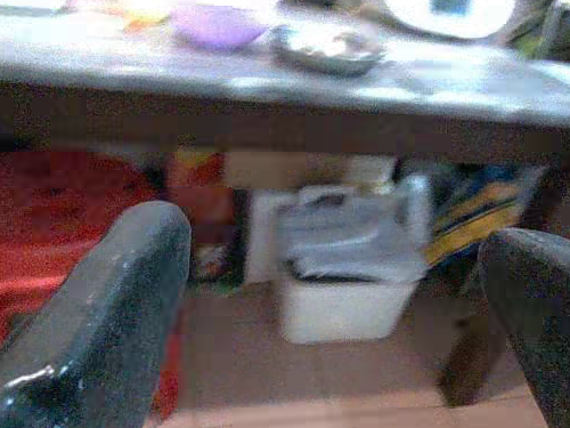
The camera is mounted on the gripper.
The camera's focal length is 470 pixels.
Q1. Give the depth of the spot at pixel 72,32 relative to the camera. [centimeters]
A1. 57.3 cm

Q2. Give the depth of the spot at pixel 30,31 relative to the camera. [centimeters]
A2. 55.6 cm

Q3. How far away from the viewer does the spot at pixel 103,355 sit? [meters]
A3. 0.063 m

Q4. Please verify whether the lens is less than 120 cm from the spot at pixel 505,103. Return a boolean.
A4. True

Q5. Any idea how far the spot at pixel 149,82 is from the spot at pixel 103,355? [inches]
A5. 17.5 in

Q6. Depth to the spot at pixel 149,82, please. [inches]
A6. 18.3 in

